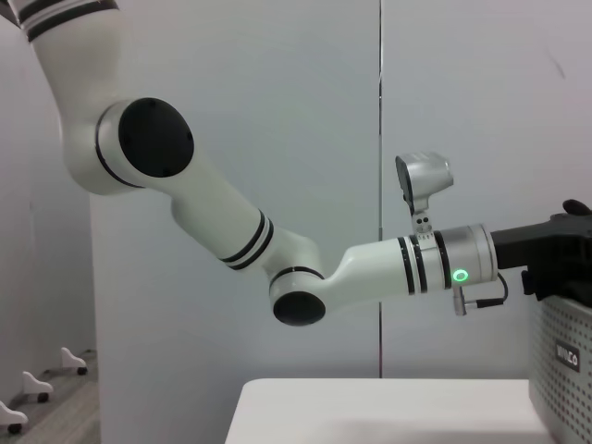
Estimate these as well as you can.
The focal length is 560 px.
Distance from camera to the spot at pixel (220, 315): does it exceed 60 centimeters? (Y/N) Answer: Y
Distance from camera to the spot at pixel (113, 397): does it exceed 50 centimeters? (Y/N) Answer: Y
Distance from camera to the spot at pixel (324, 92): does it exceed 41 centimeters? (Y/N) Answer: Y
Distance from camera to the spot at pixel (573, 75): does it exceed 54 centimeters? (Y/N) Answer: Y
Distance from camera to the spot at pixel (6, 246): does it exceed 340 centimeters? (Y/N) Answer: N
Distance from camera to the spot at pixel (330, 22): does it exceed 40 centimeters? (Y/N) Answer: Y
